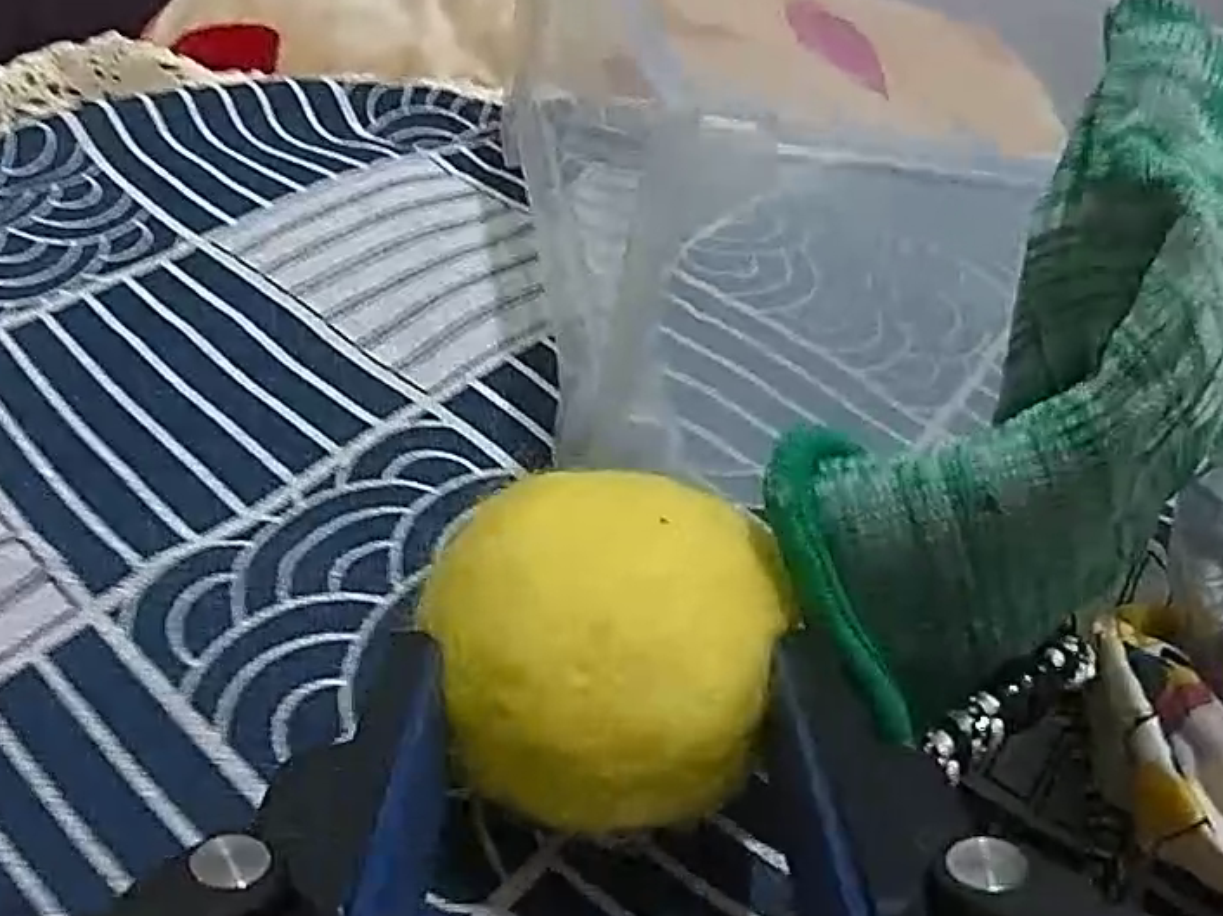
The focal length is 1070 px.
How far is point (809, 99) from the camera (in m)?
0.303
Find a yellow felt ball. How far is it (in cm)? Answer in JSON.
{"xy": [601, 651], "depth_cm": 10.9}
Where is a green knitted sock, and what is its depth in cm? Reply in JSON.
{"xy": [1112, 385], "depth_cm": 11.4}
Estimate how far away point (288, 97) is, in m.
0.281
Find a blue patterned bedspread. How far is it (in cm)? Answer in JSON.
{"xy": [58, 489], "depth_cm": 16.0}
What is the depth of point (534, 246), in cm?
24.1
